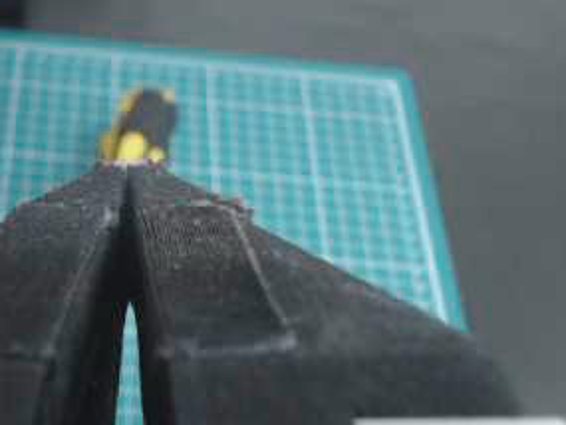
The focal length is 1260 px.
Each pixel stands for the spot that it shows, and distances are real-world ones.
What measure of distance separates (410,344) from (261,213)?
1.659 feet

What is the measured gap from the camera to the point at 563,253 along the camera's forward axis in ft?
2.045

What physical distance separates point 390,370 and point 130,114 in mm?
501

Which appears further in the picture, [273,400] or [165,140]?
[165,140]

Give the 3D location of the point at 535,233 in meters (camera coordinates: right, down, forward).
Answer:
(0.121, 0.010, 0.627)

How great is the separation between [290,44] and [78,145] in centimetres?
15.0

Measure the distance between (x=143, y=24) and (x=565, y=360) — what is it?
27.1cm

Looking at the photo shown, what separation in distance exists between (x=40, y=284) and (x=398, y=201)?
521 millimetres

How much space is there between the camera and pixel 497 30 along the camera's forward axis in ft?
2.399

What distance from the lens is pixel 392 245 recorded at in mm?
590

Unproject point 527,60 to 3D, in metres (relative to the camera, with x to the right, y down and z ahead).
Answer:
(0.136, -0.085, 0.720)

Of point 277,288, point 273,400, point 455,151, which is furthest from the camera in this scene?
point 455,151

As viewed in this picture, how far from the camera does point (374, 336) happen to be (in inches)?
3.20

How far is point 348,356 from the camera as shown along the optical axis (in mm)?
77

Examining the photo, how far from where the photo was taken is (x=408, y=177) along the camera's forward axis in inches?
24.61

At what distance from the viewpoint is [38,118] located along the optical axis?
1.946ft

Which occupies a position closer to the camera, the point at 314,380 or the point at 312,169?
the point at 314,380

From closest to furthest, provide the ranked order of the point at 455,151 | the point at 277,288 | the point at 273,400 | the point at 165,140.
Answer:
the point at 273,400
the point at 277,288
the point at 165,140
the point at 455,151

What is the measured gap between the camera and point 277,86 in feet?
2.128

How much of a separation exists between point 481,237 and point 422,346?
0.545 metres

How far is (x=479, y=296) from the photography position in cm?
59.0

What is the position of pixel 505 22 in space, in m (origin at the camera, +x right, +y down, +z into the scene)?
(0.128, -0.109, 0.739)

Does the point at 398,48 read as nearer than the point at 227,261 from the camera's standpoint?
No
